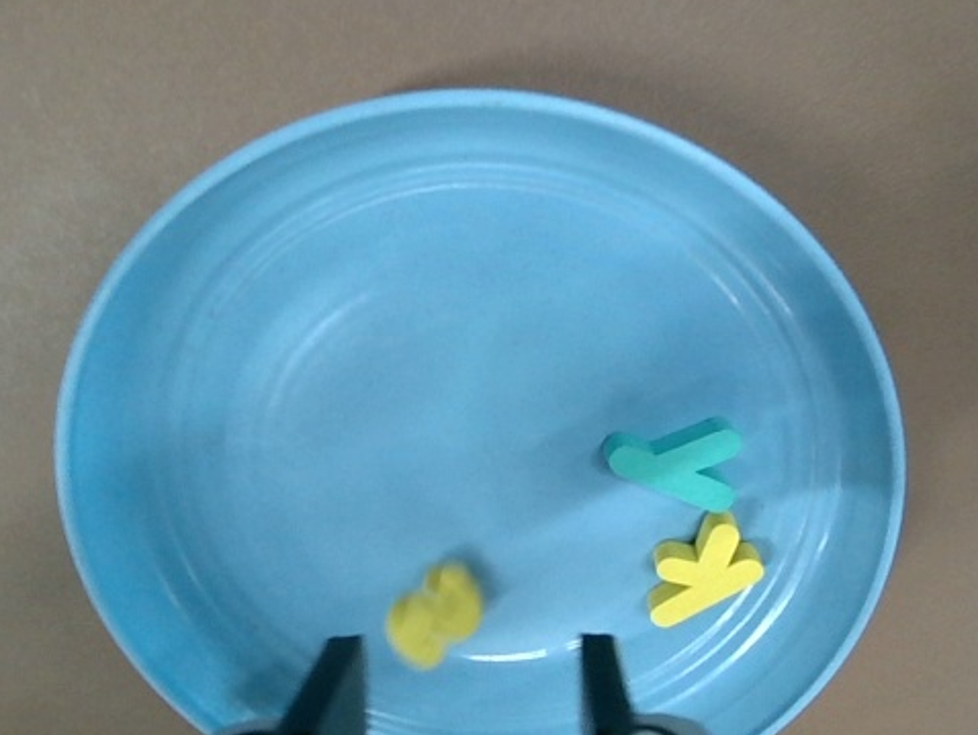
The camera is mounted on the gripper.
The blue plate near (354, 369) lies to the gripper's left.
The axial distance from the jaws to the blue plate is thirty-six millimetres.
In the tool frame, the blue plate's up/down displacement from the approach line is sixty-one millimetres up.
